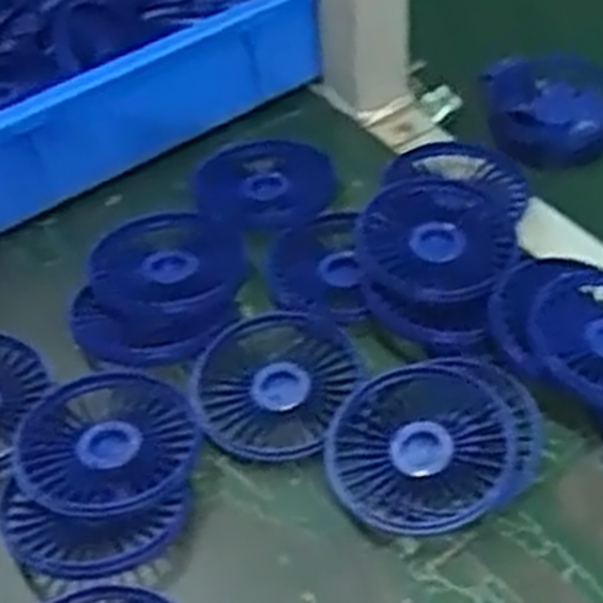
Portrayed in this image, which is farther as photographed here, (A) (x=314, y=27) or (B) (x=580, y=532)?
(A) (x=314, y=27)

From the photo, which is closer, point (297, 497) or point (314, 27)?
point (297, 497)

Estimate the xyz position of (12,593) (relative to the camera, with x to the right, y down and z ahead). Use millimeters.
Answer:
(-136, 138, 512)

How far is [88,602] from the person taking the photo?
19.12 inches

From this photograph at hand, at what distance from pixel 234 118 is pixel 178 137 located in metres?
0.040

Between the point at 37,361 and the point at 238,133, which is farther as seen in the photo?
the point at 238,133

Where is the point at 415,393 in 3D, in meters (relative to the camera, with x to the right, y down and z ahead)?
(0.057, 0.046, 0.528)

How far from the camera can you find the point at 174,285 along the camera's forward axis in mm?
598

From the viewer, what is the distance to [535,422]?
0.520 meters

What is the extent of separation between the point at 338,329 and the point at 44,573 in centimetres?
19.6

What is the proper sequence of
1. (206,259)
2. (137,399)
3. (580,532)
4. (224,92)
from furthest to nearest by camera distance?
1. (224,92)
2. (206,259)
3. (137,399)
4. (580,532)

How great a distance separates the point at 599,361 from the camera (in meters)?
0.509

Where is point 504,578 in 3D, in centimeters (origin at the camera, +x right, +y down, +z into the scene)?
(9.2, 12.6, 47.2)

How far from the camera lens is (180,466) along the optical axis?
51.4 cm

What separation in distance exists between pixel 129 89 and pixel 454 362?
0.264 meters

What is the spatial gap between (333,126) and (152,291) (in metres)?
0.185

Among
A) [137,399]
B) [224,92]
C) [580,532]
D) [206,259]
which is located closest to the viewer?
[580,532]

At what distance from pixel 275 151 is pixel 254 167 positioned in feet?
0.058

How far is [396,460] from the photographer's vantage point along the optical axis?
0.502 m

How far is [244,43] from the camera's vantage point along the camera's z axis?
67.5 cm

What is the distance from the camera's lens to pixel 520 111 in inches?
28.50

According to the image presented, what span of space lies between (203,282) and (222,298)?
0.072ft

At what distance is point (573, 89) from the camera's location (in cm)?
71.3
